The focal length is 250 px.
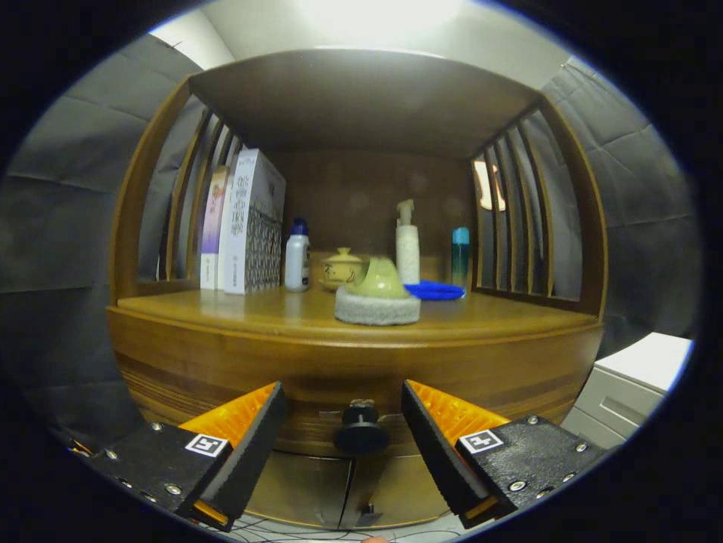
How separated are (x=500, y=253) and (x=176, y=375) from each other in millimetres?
522

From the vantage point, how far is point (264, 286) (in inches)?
15.07

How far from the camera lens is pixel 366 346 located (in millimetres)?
164

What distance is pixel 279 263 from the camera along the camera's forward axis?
0.461 m

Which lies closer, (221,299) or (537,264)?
(221,299)

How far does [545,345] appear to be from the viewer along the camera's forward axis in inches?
6.72

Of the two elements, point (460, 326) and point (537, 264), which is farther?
point (537, 264)

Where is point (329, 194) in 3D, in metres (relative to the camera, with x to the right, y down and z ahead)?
(-0.067, -0.192, 0.513)

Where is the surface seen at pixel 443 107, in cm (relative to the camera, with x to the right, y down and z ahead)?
(15.1, -32.8, 31.9)

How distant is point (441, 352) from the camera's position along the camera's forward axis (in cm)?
16.6

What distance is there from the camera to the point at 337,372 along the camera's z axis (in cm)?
16.1

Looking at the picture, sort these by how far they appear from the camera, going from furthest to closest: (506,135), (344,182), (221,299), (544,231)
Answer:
(344,182)
(506,135)
(544,231)
(221,299)

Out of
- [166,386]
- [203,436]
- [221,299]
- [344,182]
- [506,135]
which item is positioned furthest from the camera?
[344,182]

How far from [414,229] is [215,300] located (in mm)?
354

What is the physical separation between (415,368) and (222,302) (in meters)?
0.208

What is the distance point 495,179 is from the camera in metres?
0.407

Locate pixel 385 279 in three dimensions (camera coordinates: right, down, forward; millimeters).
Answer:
(20, 7, 205)

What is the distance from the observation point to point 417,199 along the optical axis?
1.712 feet

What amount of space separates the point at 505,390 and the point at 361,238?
1.378 feet

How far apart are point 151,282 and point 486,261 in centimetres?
58.9

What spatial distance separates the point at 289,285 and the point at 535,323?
343mm

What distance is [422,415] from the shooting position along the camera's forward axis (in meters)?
0.102

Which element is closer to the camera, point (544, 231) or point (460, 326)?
point (460, 326)
